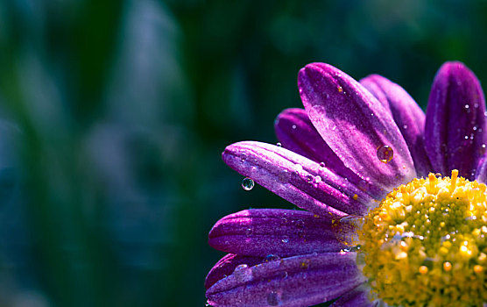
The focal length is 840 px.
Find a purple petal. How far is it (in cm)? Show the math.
Location: (296, 178)
Edges: (226, 148), (366, 210)
Size in the image = sqrt((366 - 226)^2 + (210 - 148)^2) = 153 px
Real size: about 1.5 cm
Distance = focal length * real size / size in the image = 840 * 1.5 / 153 = 8.2 cm
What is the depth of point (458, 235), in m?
0.08
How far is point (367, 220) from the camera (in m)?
0.08
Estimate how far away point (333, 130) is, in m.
0.09
